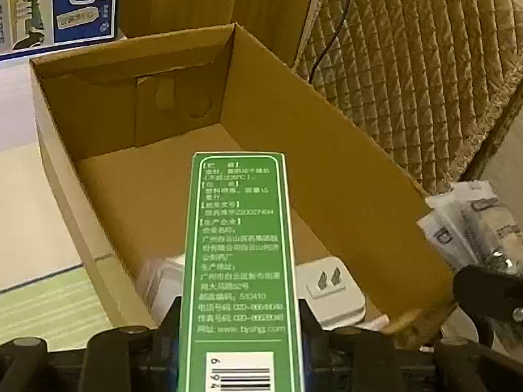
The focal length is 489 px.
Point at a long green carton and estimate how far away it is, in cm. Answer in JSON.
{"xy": [240, 273], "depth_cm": 12.6}
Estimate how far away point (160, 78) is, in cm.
46.9
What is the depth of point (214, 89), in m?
0.52
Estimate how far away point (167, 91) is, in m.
0.48
